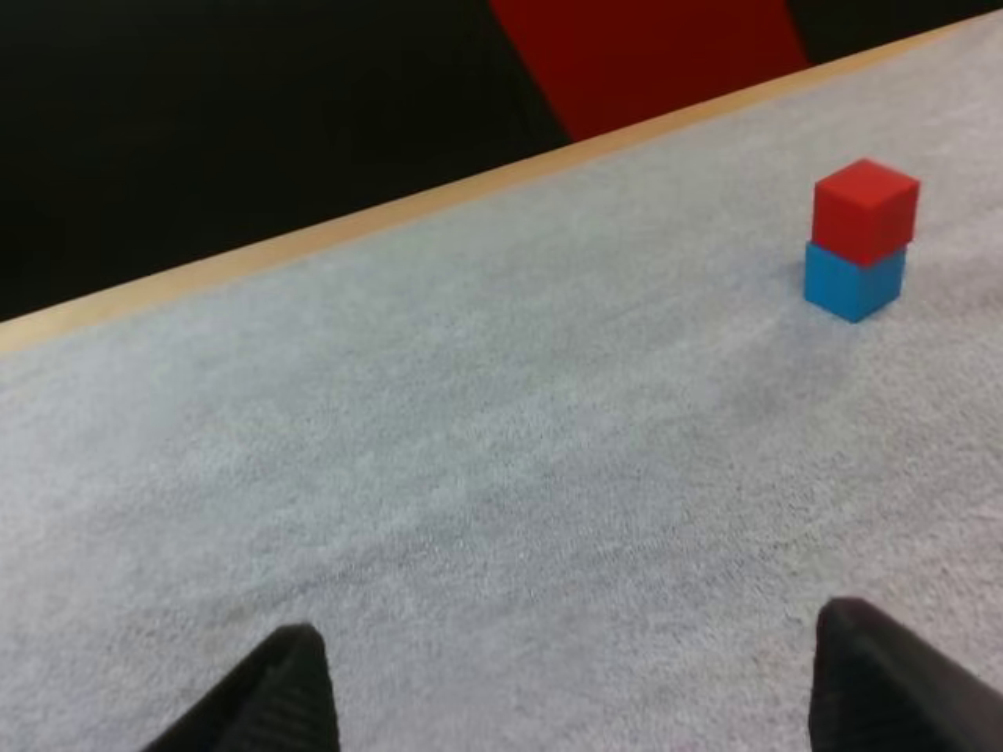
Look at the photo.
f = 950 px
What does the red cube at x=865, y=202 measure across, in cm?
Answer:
I'd say 5.0 cm.
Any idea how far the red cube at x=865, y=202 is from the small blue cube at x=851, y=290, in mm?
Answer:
Estimated: 55 mm.
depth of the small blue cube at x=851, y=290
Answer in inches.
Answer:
Approximately 20.4 in.
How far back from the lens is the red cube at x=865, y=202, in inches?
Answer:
Roughly 18.9 in.
